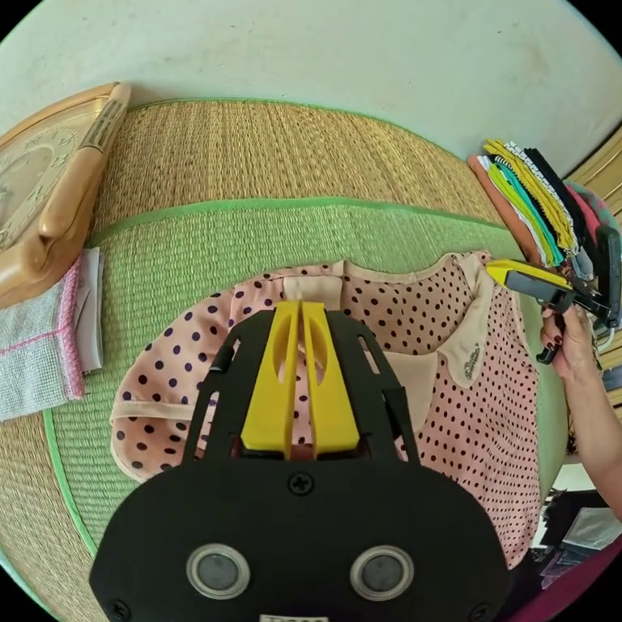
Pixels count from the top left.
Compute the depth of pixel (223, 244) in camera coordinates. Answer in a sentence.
In camera coordinates, pixel (223, 244) has a depth of 305 millimetres.
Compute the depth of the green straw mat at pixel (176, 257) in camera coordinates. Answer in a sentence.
In camera coordinates, the green straw mat at pixel (176, 257) has a depth of 279 millimetres.
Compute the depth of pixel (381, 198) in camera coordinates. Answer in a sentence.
In camera coordinates, pixel (381, 198) has a depth of 454 millimetres.
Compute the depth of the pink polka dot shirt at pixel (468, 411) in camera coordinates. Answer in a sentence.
In camera coordinates, the pink polka dot shirt at pixel (468, 411) has a depth of 354 millimetres.
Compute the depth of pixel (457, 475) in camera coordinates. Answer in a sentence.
In camera coordinates, pixel (457, 475) has a depth of 301 millimetres.
